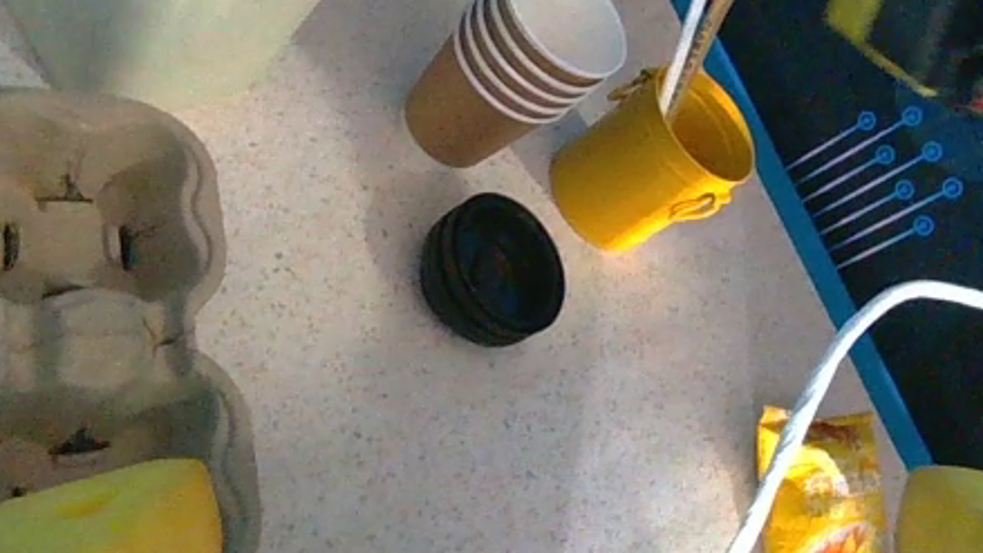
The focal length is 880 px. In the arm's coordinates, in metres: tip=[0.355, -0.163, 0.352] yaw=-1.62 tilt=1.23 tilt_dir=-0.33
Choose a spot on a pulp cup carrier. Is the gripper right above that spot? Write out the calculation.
Pulp cup carrier: at (61, 305)
Where the gripper would land: below the picture
Error right in the picture ≈ -0.032 m
Error up in the picture ≈ 0.131 m
Picture right, in the arm's axes = (cos(yaw), sin(yaw)) = (cos(-1.62), sin(-1.62)) = (-0.049, -0.999)
Picture up, in the arm's axes = (-sin(yaw), cos(yaw)) = (0.999, -0.049)
Move = error right * picture right + error up * picture up = -0.032 * (-0.049, -0.999) + 0.131 * (0.999, -0.049) = (0.132, 0.026) m
Target = tip + move = (0.355, -0.163) + (0.132, 0.026) = (0.487, -0.137) m
Length of the move = sqrt(0.132^2 + 0.026^2) = 0.135 m
Lined up (within 0.02 m)? 0.135 >= 0.02, so no
